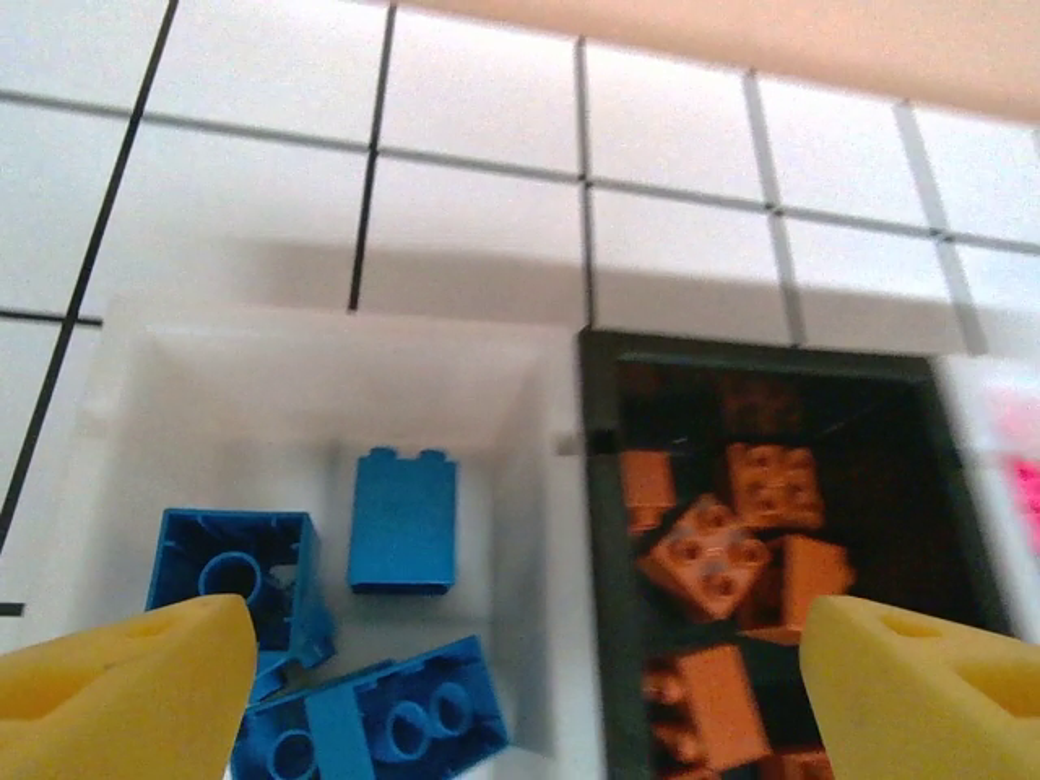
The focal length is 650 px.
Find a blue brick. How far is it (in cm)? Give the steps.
Pixel: (402, 535)
Edges: (400, 591), (404, 458)
Span in pixels = sqrt((404 - 400)**2 + (591 - 458)**2) = 133 px
True span ~ 4.1 cm
Depth = focal length * true span / span in pixels = 650 * 4.1 / 133 = 20.0 cm
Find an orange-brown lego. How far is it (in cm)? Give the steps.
Pixel: (709, 561)
Edges: (672, 526), (743, 597)
Span in pixels = sqrt((743 - 672)**2 + (597 - 526)**2) = 100 px
True span ~ 3.3 cm
Depth = focal length * true span / span in pixels = 650 * 3.3 / 100 = 21.4 cm
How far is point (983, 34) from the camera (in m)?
0.353
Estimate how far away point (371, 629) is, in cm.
21.2
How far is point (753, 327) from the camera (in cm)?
29.3
